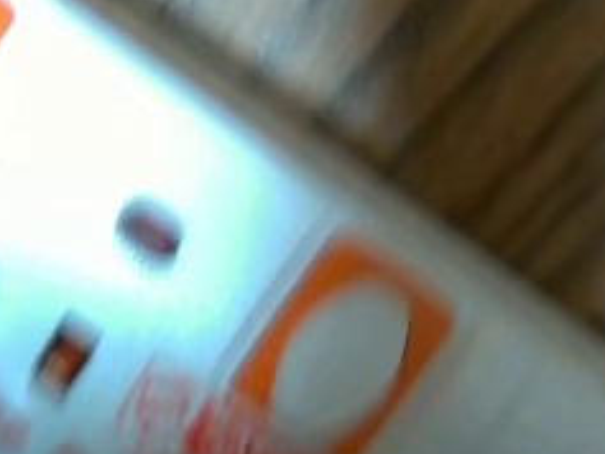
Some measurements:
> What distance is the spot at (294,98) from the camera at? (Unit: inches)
4.0 inches
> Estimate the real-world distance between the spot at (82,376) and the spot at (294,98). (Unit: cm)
4.1 centimetres
